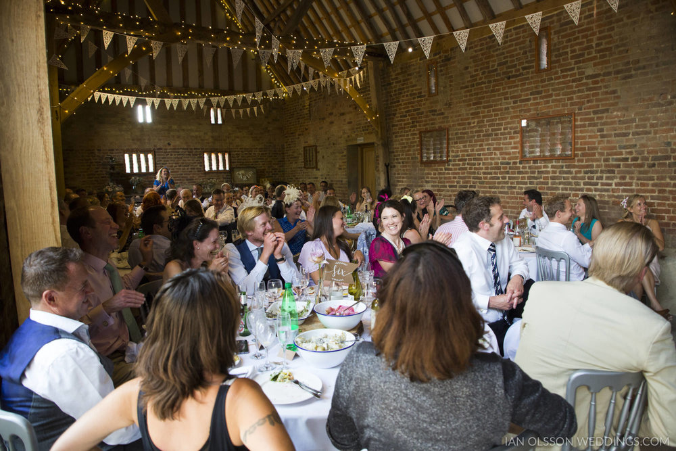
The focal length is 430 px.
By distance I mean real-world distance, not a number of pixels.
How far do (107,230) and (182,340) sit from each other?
1.90 meters

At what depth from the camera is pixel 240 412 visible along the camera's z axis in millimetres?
1117

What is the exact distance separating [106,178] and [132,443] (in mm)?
14414

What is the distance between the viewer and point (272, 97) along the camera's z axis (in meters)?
14.6

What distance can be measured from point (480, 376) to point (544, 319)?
0.70m

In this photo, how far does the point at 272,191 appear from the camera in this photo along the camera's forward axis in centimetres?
1291

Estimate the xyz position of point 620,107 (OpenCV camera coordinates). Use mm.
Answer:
(4165, -1732, 6363)

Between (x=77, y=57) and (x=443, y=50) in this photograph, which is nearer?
(x=443, y=50)

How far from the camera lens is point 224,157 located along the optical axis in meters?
16.1

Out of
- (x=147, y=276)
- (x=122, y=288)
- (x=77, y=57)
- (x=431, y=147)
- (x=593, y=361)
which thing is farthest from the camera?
(x=77, y=57)

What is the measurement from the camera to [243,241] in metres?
3.37

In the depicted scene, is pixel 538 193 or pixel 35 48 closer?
pixel 35 48

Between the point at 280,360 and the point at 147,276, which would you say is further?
the point at 147,276

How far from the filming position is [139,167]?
14867 mm

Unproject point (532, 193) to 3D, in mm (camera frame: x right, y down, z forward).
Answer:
(2651, -443, 5895)

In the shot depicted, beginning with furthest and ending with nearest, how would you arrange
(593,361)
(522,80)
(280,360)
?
(522,80) > (280,360) > (593,361)

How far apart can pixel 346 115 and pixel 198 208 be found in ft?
25.7

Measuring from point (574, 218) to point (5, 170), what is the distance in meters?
5.85

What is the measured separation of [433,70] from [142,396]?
920 cm

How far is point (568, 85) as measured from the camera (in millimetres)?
6957

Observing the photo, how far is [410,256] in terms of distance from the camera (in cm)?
116

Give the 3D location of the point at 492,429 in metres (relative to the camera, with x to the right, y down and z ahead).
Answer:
(0.40, 0.53, 1.13)

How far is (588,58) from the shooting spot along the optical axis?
21.9ft
